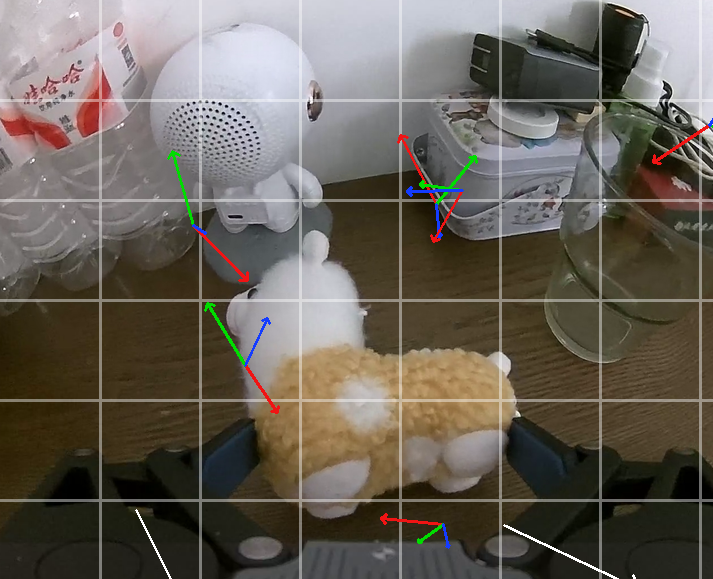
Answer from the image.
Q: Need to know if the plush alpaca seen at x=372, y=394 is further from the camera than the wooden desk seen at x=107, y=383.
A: No.
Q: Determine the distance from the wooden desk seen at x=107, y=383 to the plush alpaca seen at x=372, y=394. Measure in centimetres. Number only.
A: 16.9
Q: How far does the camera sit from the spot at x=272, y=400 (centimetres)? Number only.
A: 14.4
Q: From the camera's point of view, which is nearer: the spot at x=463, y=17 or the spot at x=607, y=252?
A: spot at x=607, y=252
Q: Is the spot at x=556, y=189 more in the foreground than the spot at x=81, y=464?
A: No.
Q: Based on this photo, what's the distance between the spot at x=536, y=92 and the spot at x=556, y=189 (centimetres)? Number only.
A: 5.8
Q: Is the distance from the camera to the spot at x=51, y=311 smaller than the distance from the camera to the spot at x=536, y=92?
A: No.
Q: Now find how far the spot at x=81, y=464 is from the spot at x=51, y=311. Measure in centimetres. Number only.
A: 23.3
